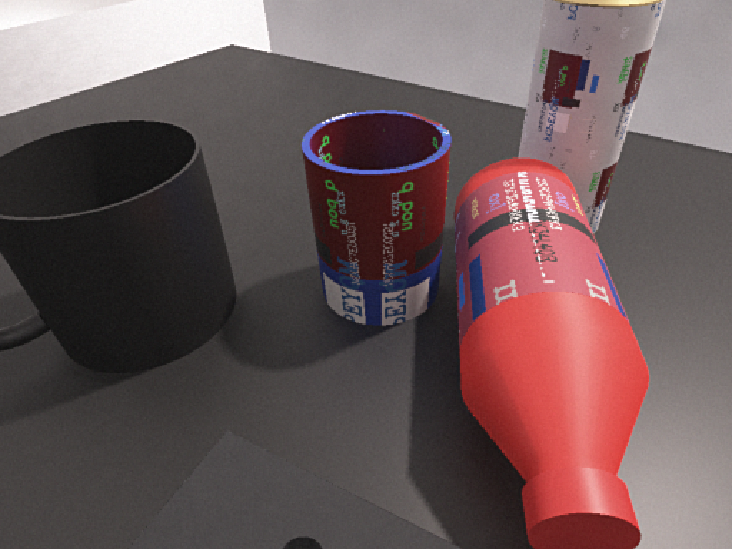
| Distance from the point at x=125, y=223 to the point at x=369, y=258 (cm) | 10.1 |
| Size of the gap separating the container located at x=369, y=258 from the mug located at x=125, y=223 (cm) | 4.5 |
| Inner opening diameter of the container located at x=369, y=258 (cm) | 6.0 |
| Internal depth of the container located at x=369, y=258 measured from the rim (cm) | 8.0 |
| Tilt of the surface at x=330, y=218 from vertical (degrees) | 1 |
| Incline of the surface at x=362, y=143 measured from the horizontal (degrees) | 89 |
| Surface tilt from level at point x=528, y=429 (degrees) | 56 |
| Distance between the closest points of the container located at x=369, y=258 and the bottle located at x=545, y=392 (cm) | 0.6 |
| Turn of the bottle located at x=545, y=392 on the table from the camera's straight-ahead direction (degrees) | 8 |
